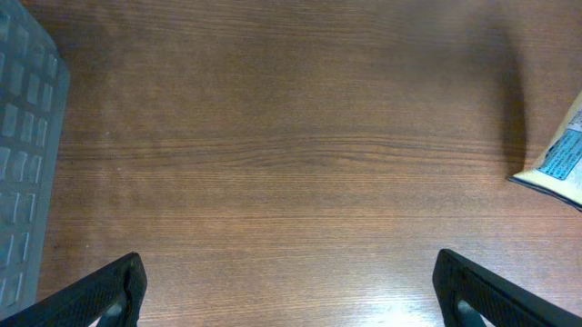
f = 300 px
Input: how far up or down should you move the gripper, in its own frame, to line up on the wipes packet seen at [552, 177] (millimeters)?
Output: 100 down
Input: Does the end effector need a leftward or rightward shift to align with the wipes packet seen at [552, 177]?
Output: right
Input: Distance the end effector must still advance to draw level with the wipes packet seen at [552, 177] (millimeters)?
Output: 244
